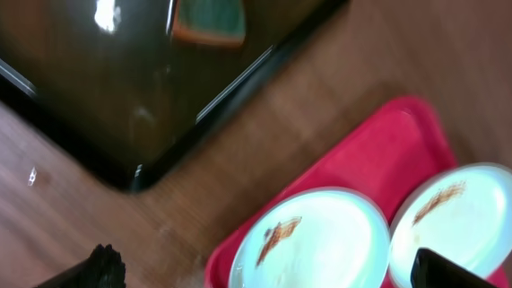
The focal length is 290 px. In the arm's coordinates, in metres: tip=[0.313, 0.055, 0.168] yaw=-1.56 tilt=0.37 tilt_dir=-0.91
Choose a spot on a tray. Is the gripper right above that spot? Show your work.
Tray: pixel (394, 152)
Spot straight below the gripper: (207, 154)
Offset right in the picture: about 0.202 m
Offset up in the picture: about -0.008 m
Picture right, in the arm's axes = (cos(yaw), sin(yaw)) = (cos(-1.56), sin(-1.56)) = (0.011, -1.000)
Picture up, in the arm's axes = (-sin(yaw), cos(yaw)) = (1.000, 0.011)
Move = offset right * picture right + offset up * picture up = 0.202 * (0.011, -1.000) + (-0.008) * (1.000, 0.011) = (-0.006, -0.202) m
Goal = tip + move = (0.313, 0.055) + (-0.006, -0.202) = (0.307, -0.147) m
Distance to move = sqrt((-0.006)^2 + (-0.202)^2) = 0.202 m
Lined up (within 0.02 m)? 0.202 >= 0.02, so no
